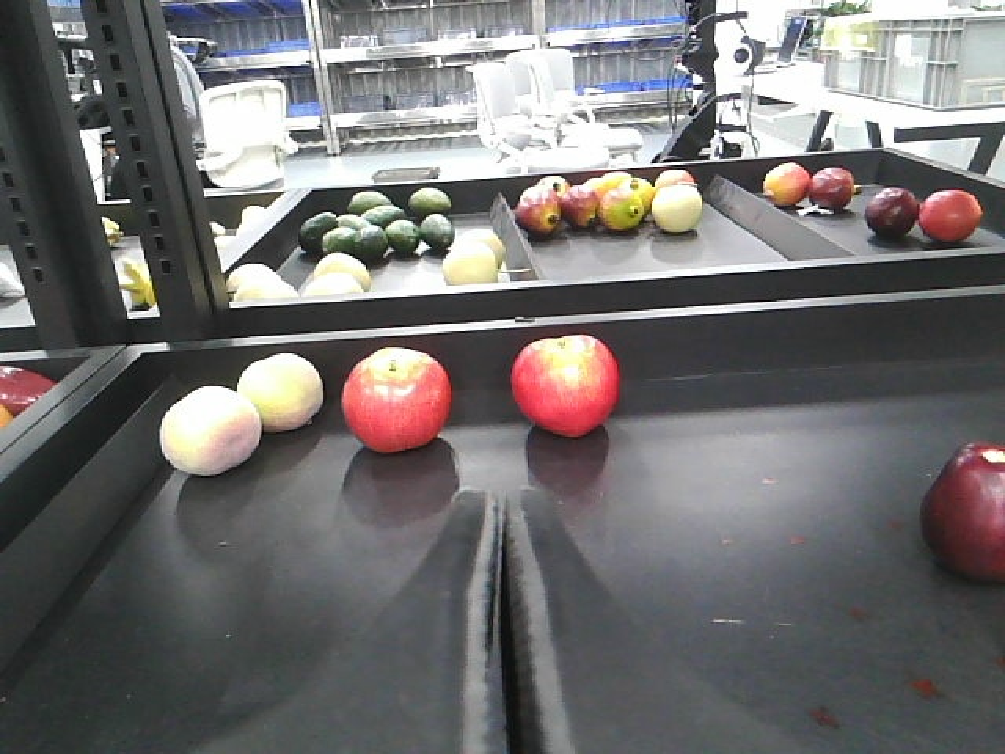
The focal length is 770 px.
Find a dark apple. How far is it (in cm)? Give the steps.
Location: (966, 511)
Opposite edges: (962, 448), (962, 575)
Size in pixels = 575 − 448 = 127 px
Physical size ≈ 7.9 cm
Depth = focal length × physical size / size in pixels = 770 × 7.9 / 127 = 47.9 cm
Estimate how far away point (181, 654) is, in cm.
49.1
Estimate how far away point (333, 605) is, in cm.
52.4
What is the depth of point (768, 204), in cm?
125.0
